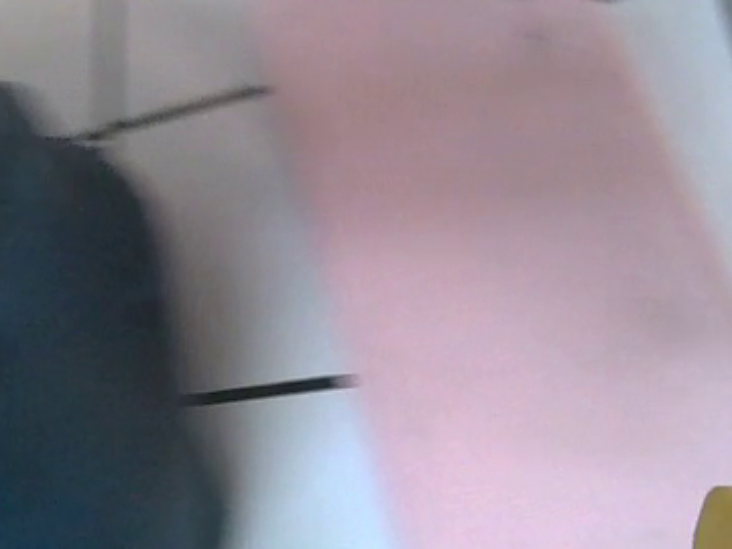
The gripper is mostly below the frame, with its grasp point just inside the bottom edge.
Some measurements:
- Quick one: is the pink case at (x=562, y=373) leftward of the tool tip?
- No
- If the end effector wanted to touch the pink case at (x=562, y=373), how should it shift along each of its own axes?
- 2.6 in to the right, 1.7 in down, 3.6 in forward
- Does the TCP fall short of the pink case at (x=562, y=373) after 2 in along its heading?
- Yes
